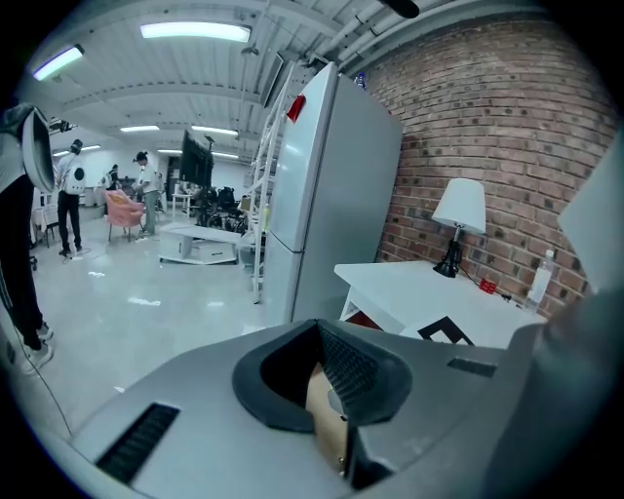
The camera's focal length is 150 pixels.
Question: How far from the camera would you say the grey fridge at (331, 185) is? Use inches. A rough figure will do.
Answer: Around 22 inches.

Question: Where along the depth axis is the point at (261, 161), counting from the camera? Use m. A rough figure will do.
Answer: Approximately 1.58 metres.

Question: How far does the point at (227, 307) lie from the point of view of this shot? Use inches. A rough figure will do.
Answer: Around 41 inches.

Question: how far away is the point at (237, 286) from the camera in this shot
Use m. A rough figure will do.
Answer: The depth is 1.33 metres.

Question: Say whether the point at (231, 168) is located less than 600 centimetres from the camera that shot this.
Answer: Yes.

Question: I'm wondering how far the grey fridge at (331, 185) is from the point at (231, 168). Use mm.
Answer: It comes to 4396 millimetres.

